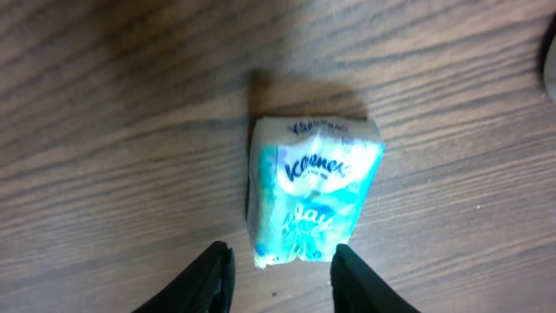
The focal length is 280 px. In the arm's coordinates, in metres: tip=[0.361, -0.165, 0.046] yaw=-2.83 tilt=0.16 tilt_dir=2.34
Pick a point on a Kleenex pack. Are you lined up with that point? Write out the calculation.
Kleenex pack: at (315, 153)
Where the gripper would land: (272, 205)
Error right in the image ≈ 0.017 m
Error up in the image ≈ 0.024 m
Image right, in the arm's axes = (cos(yaw), sin(yaw)) = (cos(-2.83), sin(-2.83)) = (-0.952, -0.307)
Image up, in the arm's axes = (-sin(yaw), cos(yaw)) = (0.307, -0.952)
Move = error right × image right + error up × image up = 0.017 × (-0.952, -0.307) + 0.024 × (0.307, -0.952) = (-0.009, -0.028) m
New position = tip + move = (0.361, -0.165) + (-0.009, -0.028) = (0.352, -0.193) m
Distance to move = √((-0.009)² + (-0.028)²) = 0.029 m
Lined up (within 0.02 m)? 0.029 ≥ 0.02, so no
